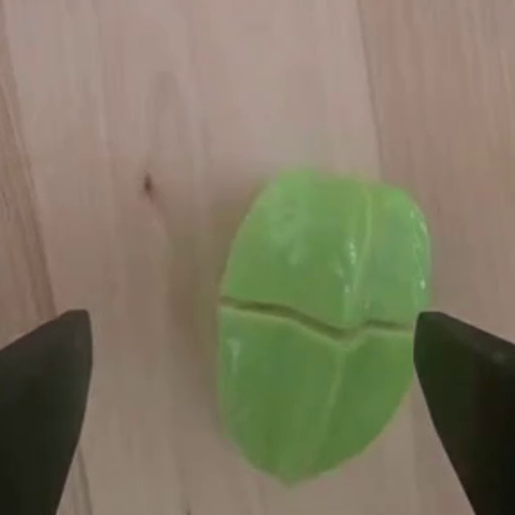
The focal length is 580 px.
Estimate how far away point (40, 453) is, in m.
0.077
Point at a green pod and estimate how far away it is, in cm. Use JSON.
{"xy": [330, 257], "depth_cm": 12.4}
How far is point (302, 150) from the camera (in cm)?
15.9
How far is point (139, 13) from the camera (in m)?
0.151
